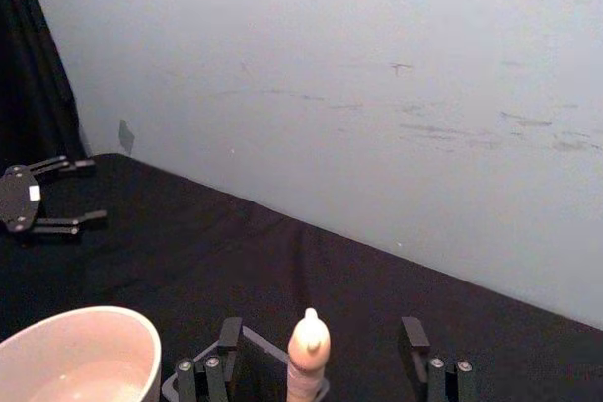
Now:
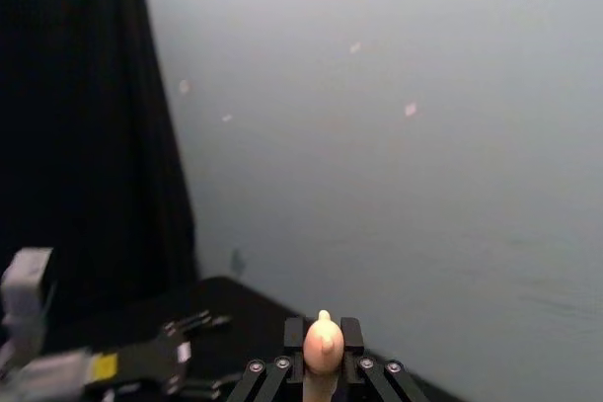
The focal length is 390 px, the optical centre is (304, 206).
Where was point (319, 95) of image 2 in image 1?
out of view
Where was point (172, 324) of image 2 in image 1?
[20, 167]
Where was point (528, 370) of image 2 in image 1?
[399, 200]
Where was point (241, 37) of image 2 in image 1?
out of view
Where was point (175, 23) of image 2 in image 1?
out of view
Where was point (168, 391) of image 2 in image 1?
[13, 229]
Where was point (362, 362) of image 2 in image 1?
on the gripper
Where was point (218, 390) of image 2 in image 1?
[78, 227]
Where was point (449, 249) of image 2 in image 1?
[332, 85]
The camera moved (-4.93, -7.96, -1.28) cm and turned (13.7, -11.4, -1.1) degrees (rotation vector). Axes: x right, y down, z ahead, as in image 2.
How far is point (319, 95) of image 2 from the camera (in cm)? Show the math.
Match in image 1: out of view, so can't triangulate
Estimated depth ≈ 56.6 cm
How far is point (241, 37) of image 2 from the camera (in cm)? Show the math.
Match in image 1: out of view, so can't triangulate
Estimated depth ≈ 68.1 cm
